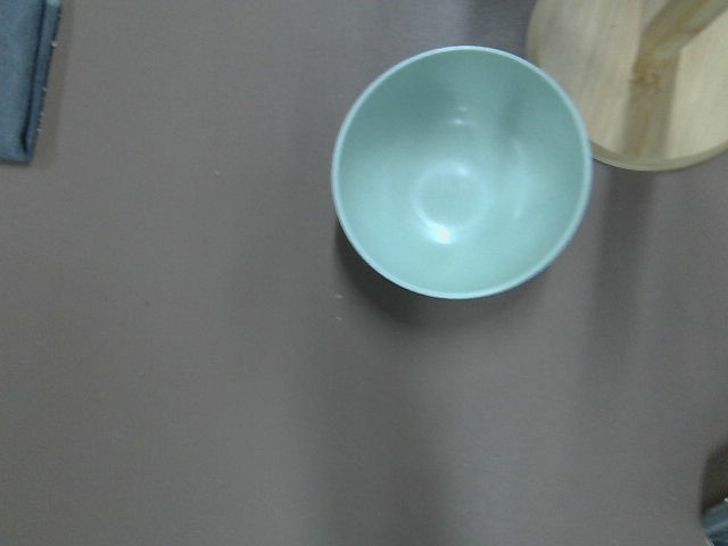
From where the picture was taken, the spot at (x=230, y=504) is about 358 millimetres away.
The scene depth at the spot at (x=240, y=429) is 356 millimetres.
The spot at (x=236, y=50) appears at a camera distance of 356 millimetres.
The distance separating the spot at (x=240, y=429) and the spot at (x=230, y=504) is roughly 52 millimetres.
The distance from the spot at (x=433, y=510) to the spot at (x=236, y=50) is 333 millimetres.
From the viewpoint of this photo, the spot at (x=181, y=305) is 360 millimetres away.
